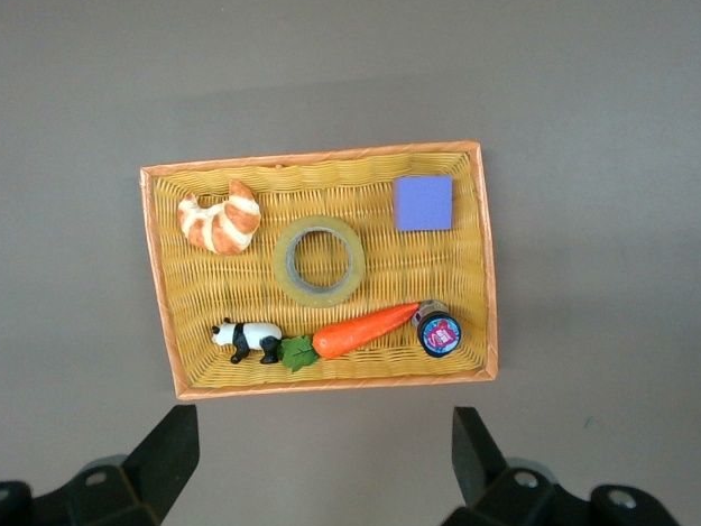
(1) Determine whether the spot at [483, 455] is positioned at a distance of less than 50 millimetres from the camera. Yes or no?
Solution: no
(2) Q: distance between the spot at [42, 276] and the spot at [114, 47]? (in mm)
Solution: 314 millimetres
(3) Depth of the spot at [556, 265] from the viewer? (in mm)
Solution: 567 millimetres
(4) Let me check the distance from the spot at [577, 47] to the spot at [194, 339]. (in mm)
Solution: 604 millimetres
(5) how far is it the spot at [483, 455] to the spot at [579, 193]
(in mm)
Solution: 529 millimetres
